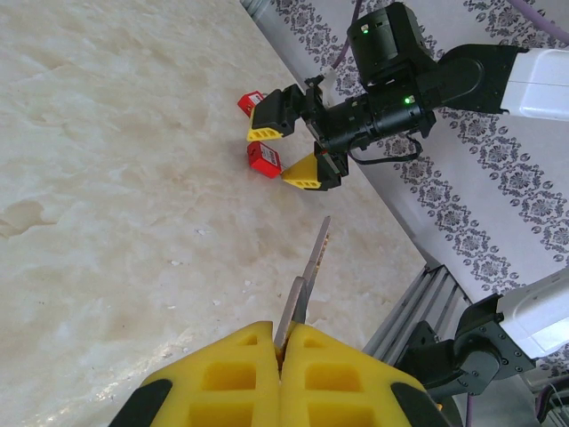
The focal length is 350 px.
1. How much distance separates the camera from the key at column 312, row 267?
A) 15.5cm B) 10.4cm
B
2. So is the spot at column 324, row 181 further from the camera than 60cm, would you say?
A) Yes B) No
B
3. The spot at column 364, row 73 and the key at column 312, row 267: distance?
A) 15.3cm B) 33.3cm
B
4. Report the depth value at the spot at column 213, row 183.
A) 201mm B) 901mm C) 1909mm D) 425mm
D
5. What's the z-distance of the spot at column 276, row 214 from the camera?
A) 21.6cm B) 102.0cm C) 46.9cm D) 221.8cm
C
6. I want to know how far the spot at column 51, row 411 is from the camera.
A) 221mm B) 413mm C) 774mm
A
